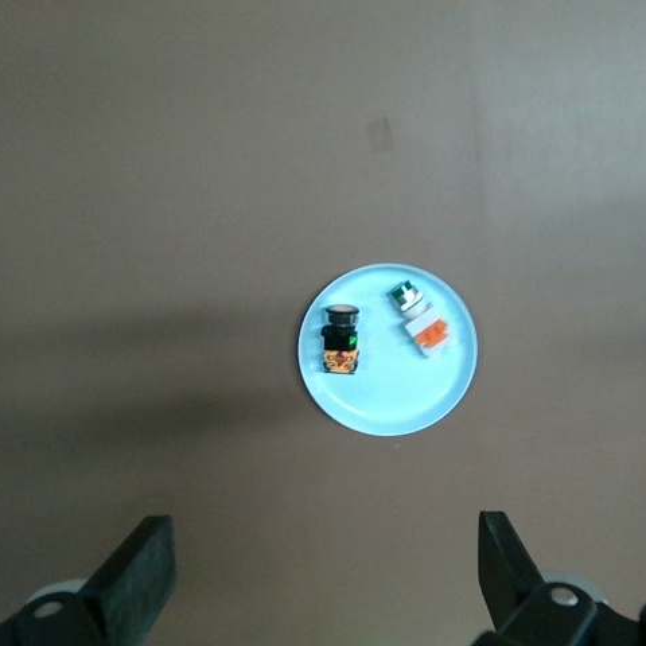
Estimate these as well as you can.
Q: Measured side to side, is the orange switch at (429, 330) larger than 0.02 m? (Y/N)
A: Y.
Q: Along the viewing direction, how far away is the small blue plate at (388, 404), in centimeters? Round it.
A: Close to 57 cm.
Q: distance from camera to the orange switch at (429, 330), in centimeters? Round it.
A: Its depth is about 52 cm.
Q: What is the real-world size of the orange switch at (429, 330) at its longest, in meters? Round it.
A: Probably 0.08 m.
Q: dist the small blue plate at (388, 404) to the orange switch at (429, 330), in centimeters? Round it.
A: About 10 cm apart.
